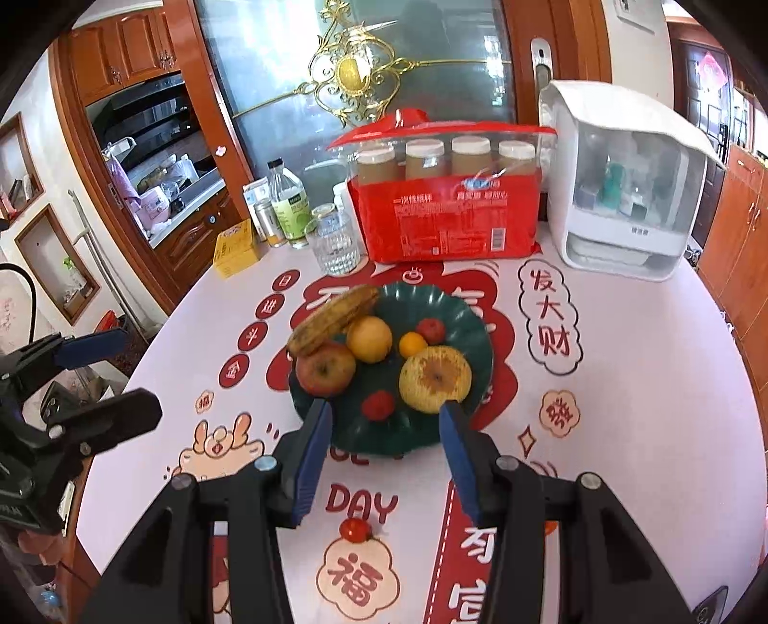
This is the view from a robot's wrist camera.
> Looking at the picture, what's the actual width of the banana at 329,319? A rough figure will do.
Around 3 centimeters across.
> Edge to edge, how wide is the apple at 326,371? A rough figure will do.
Around 7 centimeters, I'd say.
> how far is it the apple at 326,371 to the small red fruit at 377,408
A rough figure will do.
roughly 7 centimeters
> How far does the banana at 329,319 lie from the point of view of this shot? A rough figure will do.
Close to 30 centimeters.
